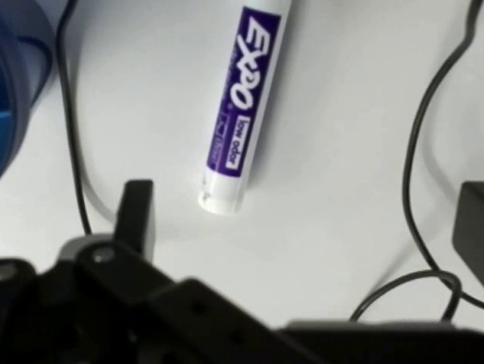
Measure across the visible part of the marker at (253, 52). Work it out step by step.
Physical span ≈ 1.6 cm
Edge pixels: (233, 48), (276, 58)
Apparent span = √((276 - 233)² + (58 - 48)²) = 44 px
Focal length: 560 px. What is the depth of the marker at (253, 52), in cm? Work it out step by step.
Distance = focal length · physical span / apparent span = 560 · 1.6 / 44 = 20.4 cm
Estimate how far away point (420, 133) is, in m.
0.24
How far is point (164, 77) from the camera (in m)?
0.23
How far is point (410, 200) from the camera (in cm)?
24.5
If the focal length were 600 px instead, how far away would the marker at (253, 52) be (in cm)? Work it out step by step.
Distance = focal length · physical span / apparent span = 600 · 1.6 / 44 = 21.8 cm
